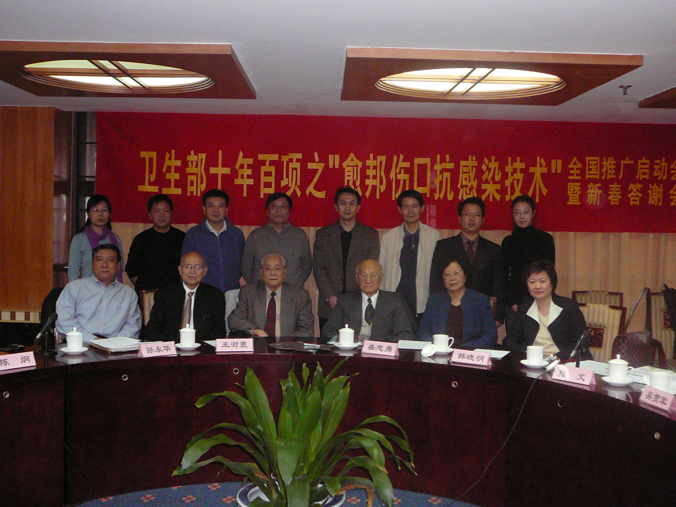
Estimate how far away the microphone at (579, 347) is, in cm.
424.3
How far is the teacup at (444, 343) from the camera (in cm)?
444.4
